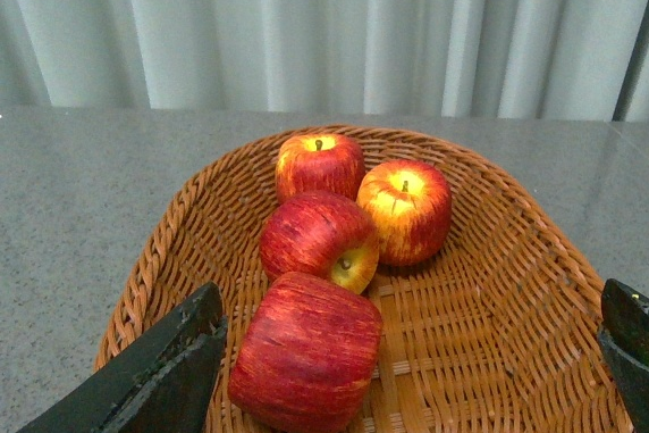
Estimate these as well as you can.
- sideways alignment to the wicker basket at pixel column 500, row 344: 7.3 cm to the right.
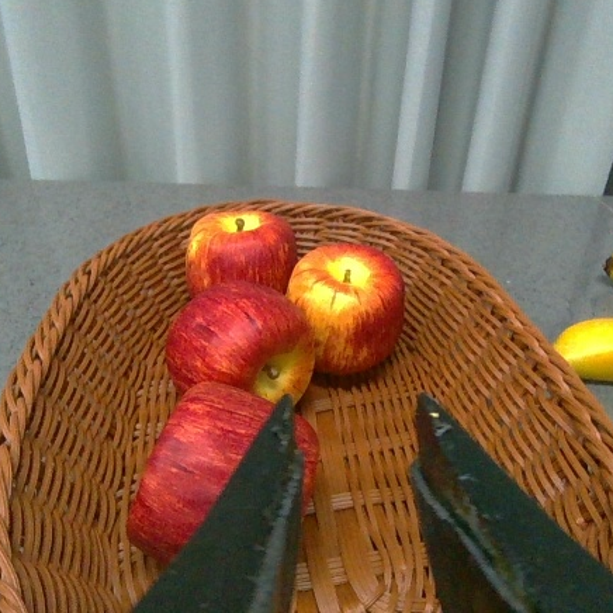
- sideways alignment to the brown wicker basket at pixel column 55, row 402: 11.3 cm to the left.
